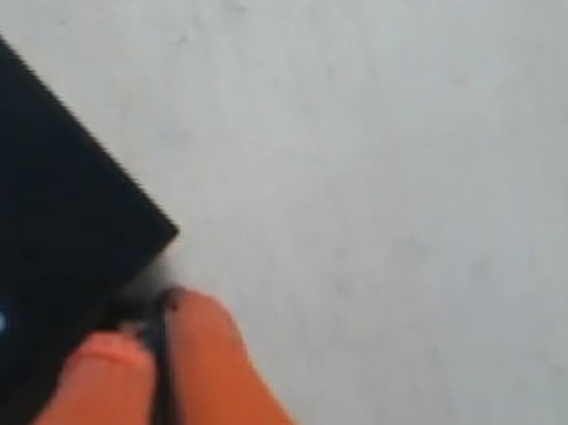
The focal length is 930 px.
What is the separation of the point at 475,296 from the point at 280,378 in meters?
0.030

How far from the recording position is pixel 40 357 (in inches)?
3.95

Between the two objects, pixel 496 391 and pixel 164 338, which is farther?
pixel 496 391

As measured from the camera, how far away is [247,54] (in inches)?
5.02

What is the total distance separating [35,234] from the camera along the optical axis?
3.91 inches

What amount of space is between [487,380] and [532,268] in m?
0.017

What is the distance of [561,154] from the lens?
140mm

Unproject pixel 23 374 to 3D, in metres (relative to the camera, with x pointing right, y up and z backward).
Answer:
(-0.028, -0.017, -0.100)

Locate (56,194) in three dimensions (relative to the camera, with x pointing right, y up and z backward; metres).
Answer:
(-0.025, 0.002, -0.100)

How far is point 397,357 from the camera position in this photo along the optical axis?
0.440 feet

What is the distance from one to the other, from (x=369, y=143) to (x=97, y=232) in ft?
0.151

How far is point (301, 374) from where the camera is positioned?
0.131 meters

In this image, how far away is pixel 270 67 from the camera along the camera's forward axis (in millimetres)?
128

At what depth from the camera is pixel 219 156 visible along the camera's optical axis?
0.127 meters

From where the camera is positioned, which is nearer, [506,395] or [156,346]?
[156,346]

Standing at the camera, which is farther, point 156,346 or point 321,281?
point 321,281

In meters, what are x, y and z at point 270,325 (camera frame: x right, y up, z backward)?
(-0.002, -0.015, -0.129)

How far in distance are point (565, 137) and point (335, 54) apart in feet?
0.116

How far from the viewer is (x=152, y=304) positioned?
115 millimetres

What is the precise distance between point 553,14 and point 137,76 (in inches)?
2.40

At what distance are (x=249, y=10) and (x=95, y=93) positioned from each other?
0.96 inches
